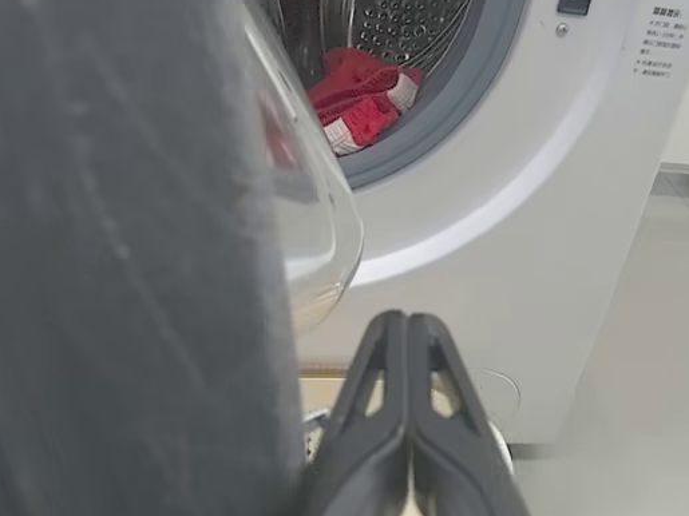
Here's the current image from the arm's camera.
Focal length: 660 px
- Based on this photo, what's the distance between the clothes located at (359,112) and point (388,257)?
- Roughly 11.0 centimeters.
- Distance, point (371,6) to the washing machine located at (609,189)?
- Roughly 38.2 centimeters.
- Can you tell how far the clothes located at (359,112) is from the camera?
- Roughly 48.4 centimeters.
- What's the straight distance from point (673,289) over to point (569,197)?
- Roughly 71.0 centimeters.
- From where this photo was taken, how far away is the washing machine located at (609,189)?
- Roughly 45.2 centimeters.
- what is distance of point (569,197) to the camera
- Roughly 46.0 centimeters.
